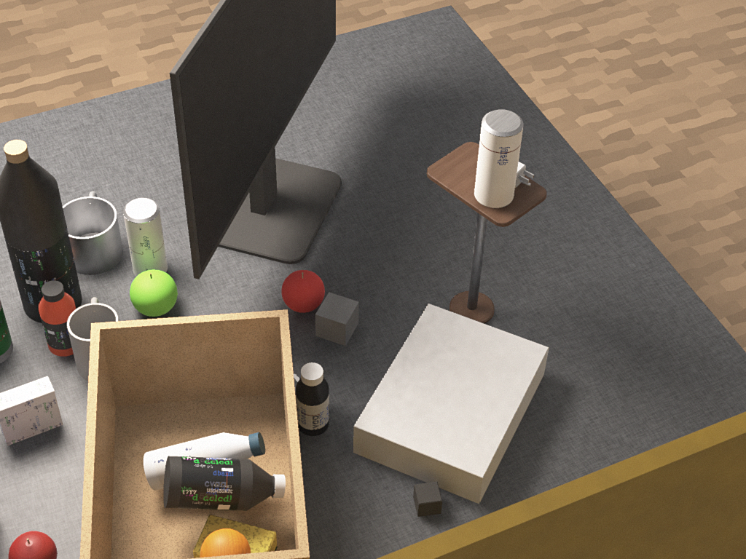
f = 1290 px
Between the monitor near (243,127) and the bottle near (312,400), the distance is 0.41 m.
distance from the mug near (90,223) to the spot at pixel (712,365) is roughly 0.98 m
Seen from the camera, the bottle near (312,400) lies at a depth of 1.74 m.
